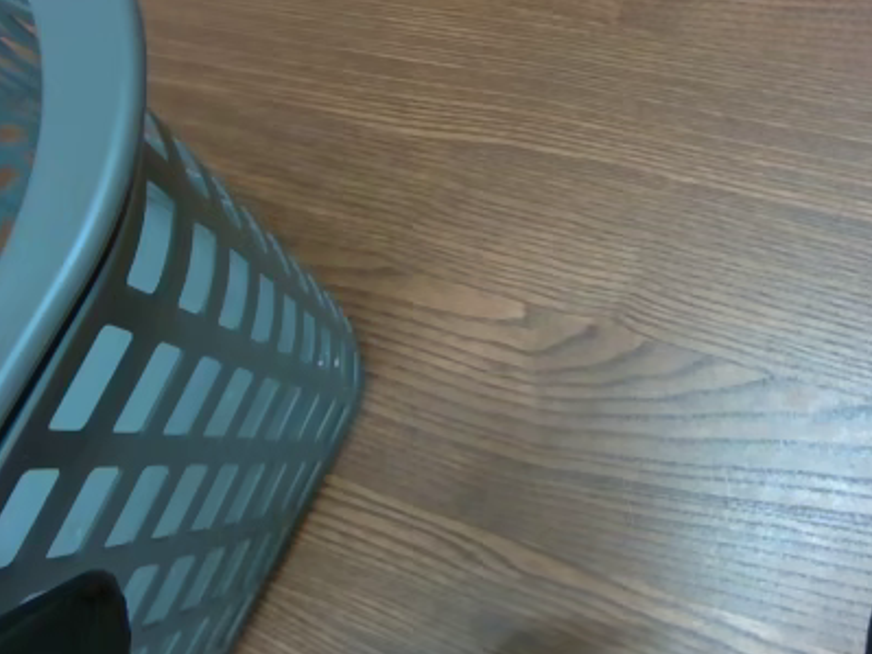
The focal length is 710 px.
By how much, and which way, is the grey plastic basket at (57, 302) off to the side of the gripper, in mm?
left by 74 millimetres
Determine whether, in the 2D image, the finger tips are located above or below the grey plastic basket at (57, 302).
below
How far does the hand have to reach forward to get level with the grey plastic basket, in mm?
approx. 44 millimetres
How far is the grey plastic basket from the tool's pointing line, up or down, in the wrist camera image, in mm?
up by 28 millimetres
